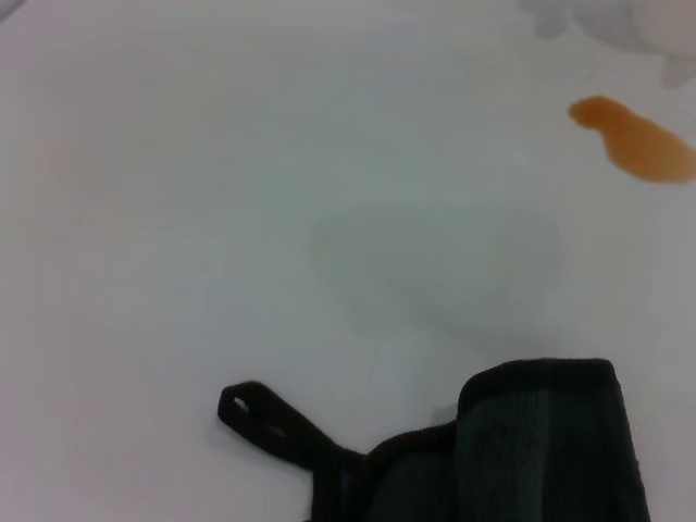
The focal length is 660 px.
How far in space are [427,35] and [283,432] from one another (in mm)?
233

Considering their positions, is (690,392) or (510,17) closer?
(690,392)

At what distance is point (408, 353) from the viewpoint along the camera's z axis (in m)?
0.25

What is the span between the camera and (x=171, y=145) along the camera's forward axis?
0.32m

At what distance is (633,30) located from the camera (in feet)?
1.17

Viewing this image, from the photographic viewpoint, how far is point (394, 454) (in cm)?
21.5

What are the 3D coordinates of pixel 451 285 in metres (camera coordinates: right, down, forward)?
(0.044, 0.009, 0.263)

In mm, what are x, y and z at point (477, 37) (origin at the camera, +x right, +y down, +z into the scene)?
(73, -121, 357)

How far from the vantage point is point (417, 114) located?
32.2 centimetres

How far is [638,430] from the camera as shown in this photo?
227 millimetres

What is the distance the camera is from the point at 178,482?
22.0 cm

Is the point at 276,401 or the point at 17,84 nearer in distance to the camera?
the point at 276,401

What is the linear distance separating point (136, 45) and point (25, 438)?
8.69 inches

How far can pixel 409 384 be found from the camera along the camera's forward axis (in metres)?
0.24

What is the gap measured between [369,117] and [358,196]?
51 millimetres

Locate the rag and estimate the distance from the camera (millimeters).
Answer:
(544,446), 203 millimeters

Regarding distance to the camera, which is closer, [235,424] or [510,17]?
[235,424]
